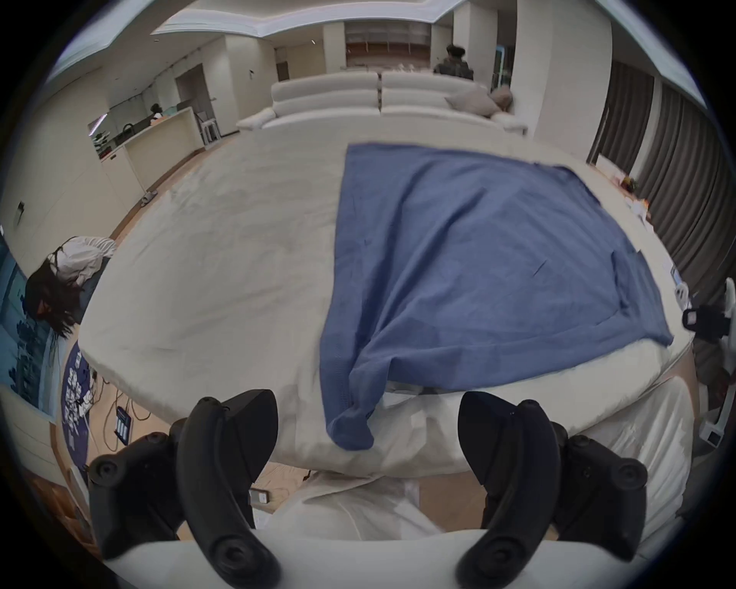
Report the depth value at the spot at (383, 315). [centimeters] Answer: 17.6 centimeters.
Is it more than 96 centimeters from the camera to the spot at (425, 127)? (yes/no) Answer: No.
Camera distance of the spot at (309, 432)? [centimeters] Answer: 13.3 centimeters.
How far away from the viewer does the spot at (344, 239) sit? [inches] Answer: 9.4 inches.
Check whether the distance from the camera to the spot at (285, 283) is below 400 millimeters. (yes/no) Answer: Yes.
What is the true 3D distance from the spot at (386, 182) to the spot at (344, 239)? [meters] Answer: 0.141 meters.
